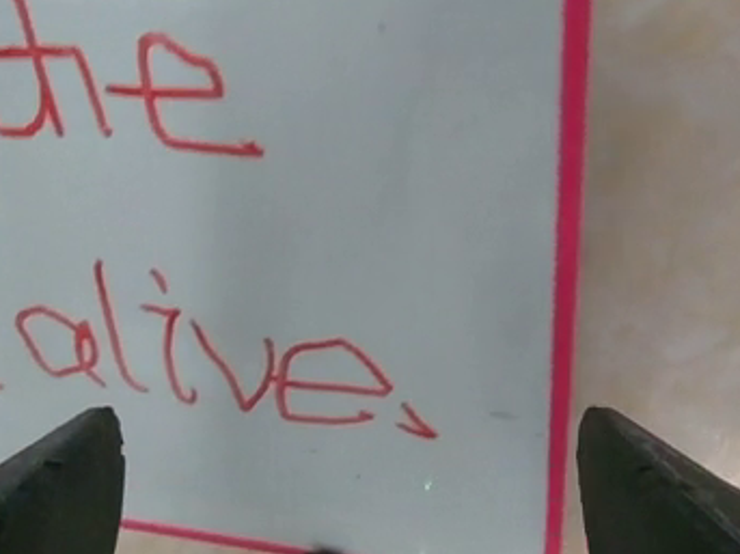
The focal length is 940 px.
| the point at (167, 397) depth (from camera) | 324 millimetres. |
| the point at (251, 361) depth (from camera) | 298 millimetres. |
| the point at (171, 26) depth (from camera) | 223 millimetres. |
